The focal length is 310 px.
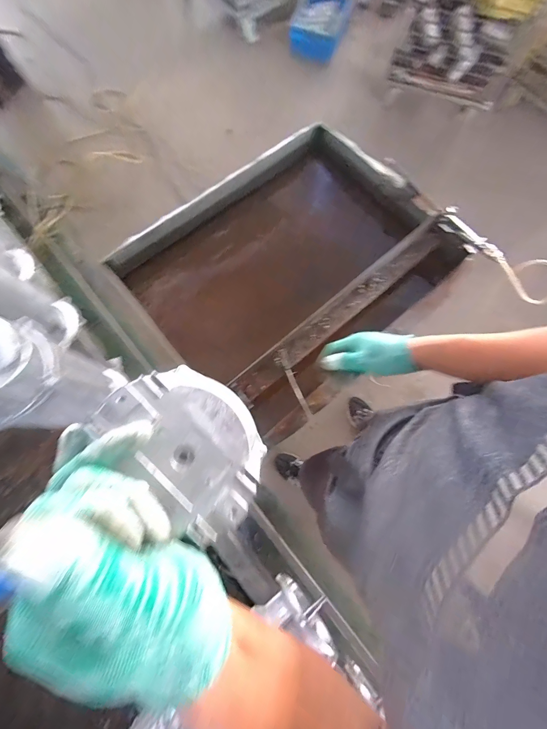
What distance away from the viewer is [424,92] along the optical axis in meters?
1.776

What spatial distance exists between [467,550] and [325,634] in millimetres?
415

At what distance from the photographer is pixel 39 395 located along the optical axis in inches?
15.43

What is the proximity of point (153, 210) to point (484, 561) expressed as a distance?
195.1 centimetres

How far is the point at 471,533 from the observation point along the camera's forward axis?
0.687 ft

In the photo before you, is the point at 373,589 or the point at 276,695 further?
the point at 373,589

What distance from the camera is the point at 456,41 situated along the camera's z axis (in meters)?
1.611

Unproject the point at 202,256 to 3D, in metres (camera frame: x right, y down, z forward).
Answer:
(-0.197, -0.304, 0.859)

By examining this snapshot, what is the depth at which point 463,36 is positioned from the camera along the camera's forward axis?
1582 millimetres

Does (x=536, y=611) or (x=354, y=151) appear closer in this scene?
(x=536, y=611)

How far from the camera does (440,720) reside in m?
0.176

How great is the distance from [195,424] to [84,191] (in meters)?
1.841

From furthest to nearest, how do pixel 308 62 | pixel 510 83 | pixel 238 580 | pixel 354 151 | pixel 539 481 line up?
pixel 308 62 > pixel 510 83 > pixel 354 151 > pixel 238 580 > pixel 539 481

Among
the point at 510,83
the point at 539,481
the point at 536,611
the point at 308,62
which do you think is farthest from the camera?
the point at 308,62

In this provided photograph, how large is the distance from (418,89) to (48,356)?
7.828 ft

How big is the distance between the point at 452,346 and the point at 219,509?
37.0 centimetres

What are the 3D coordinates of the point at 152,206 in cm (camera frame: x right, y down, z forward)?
(-66.0, -86.6, 168.0)

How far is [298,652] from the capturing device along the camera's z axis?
244mm

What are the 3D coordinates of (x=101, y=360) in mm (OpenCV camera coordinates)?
(-382, -8, 681)

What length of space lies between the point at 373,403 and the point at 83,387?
1.227 m

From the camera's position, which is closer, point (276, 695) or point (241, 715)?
point (241, 715)

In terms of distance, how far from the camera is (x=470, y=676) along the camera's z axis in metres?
0.171

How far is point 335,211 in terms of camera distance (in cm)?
91.8
